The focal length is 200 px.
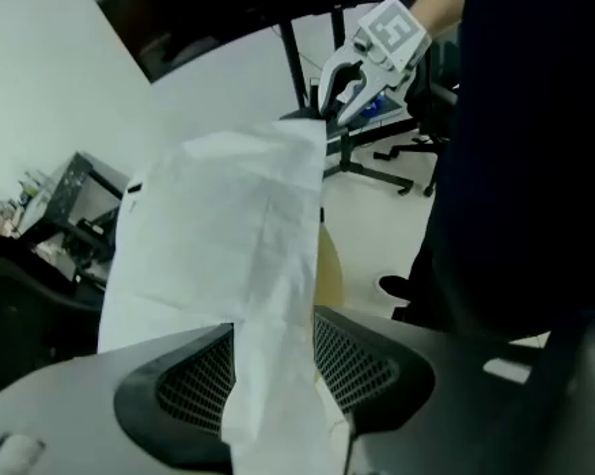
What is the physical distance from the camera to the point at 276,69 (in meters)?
0.842

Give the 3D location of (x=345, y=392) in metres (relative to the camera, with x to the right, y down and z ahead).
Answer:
(0.022, 0.068, 0.079)

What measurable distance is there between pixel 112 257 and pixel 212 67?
1325 millimetres

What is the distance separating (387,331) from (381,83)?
32.1 centimetres

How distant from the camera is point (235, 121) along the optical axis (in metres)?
1.032

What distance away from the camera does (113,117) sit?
2.383ft

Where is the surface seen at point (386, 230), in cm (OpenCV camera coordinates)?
(51.3, -3.6, 115.3)

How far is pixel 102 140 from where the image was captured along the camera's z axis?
800mm

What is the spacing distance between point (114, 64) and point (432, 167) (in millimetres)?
1941

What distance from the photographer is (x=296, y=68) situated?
63.9 cm

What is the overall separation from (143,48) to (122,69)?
0.536m

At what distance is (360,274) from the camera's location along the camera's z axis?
42.81 inches

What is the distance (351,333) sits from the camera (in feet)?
0.249

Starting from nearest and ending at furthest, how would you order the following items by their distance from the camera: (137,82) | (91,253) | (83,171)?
(137,82) → (83,171) → (91,253)

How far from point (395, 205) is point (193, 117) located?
50.92 inches

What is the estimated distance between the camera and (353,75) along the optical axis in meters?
0.266

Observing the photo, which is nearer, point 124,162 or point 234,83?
point 234,83

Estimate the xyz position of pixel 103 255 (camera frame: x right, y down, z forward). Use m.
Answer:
(-1.322, 0.168, 1.058)

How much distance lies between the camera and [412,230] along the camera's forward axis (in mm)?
1125

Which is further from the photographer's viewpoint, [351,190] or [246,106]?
[351,190]

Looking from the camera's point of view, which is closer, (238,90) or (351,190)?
(238,90)

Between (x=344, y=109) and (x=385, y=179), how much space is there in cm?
101.4

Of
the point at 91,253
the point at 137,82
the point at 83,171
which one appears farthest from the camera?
the point at 91,253
